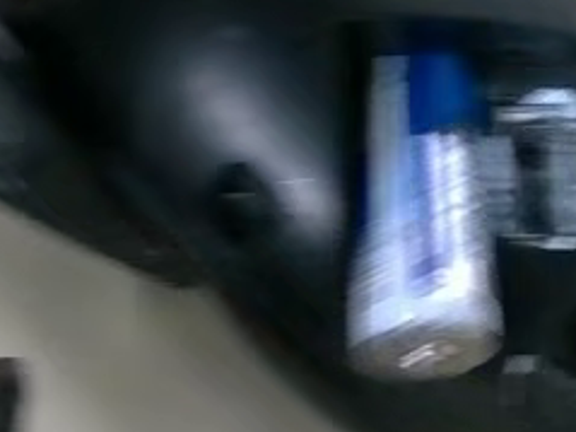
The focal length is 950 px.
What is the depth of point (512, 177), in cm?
10.2
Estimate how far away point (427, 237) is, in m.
0.097
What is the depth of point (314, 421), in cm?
12.4
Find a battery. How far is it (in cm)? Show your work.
Location: (425, 240)
Endpoints: (424, 54), (424, 380)
Apparent size = 380 - 54 = 326 px
True size ~ 3.6 cm
Depth = focal length * true size / apparent size = 950 * 3.6 / 326 = 10.5 cm
